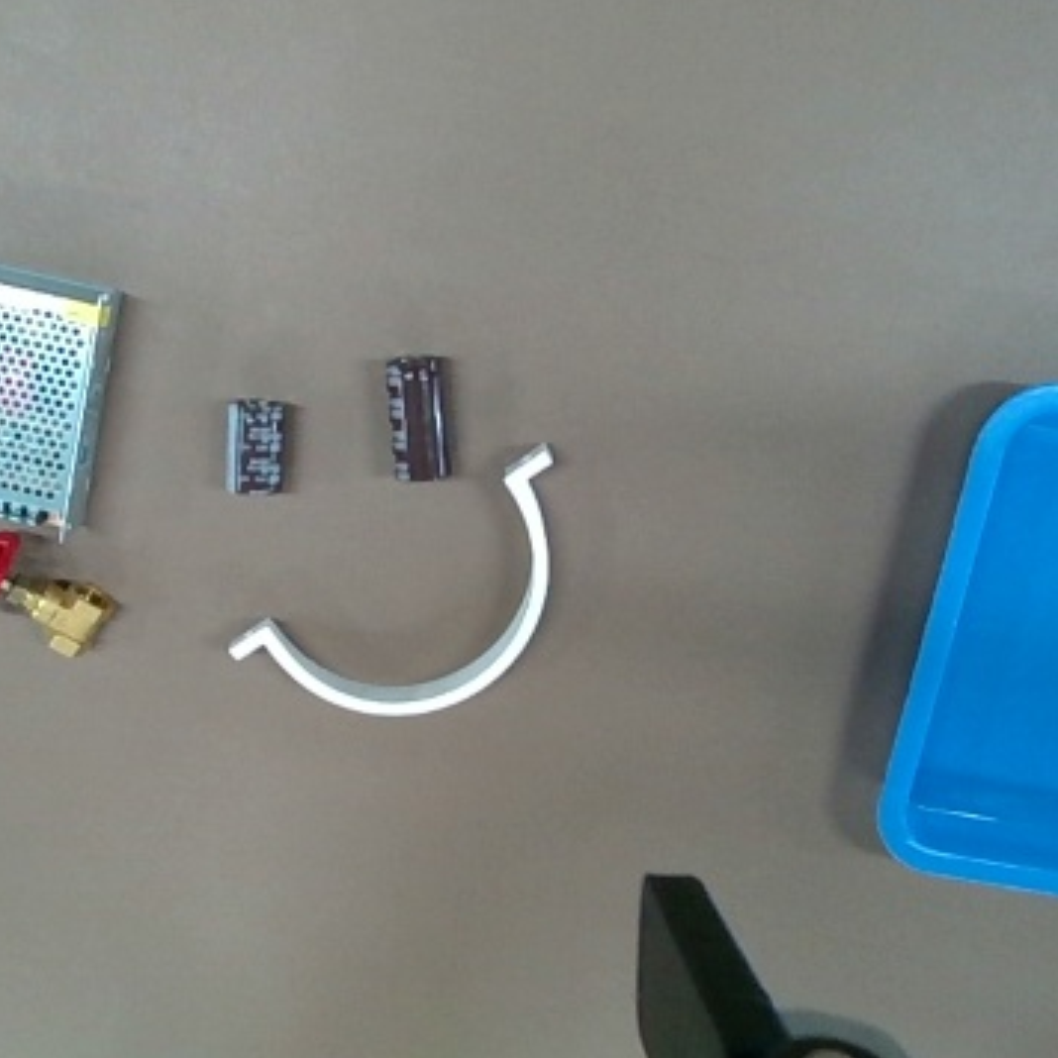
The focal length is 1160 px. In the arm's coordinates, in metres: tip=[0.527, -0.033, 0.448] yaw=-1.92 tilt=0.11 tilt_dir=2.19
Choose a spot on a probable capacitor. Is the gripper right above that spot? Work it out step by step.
Probable capacitor: pixel (417, 393)
Spot straight below the gripper: (403, 477)
Error right in the image ≈ 0.008 m
Error up in the image ≈ 0.042 m
Image right, in the arm's axes = (cos(yaw), sin(yaw)) = (cos(-1.92), sin(-1.92)) = (-0.342, -0.940)
Image up, in the arm's axes = (-sin(yaw), cos(yaw)) = (0.940, -0.342)
Move = error right · image right + error up · image up = 0.008 · (-0.342, -0.940) + 0.042 · (0.940, -0.342) = (0.037, -0.022) m
Target = tip + move = (0.527, -0.033) + (0.037, -0.022) = (0.564, -0.055) m
Distance to move = √(0.037² + (-0.022)²) = 0.043 m
Lined up (within 0.02 m)? 0.043 ≥ 0.02, so no
